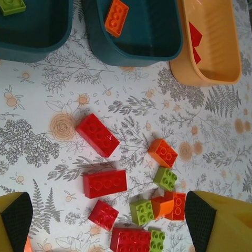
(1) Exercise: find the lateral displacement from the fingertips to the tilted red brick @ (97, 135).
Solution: left: 13 mm
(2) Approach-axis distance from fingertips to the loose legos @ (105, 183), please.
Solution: 164 mm
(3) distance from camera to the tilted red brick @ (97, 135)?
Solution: 303 mm
